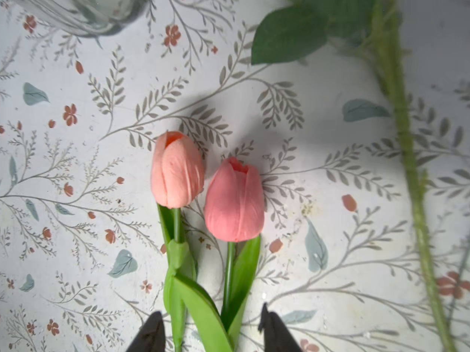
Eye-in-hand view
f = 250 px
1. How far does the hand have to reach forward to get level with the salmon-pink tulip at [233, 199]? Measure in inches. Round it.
2 in
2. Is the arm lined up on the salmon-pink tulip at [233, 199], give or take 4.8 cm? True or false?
True
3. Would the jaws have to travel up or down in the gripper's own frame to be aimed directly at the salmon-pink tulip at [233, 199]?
Up
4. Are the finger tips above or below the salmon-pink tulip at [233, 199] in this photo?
Below
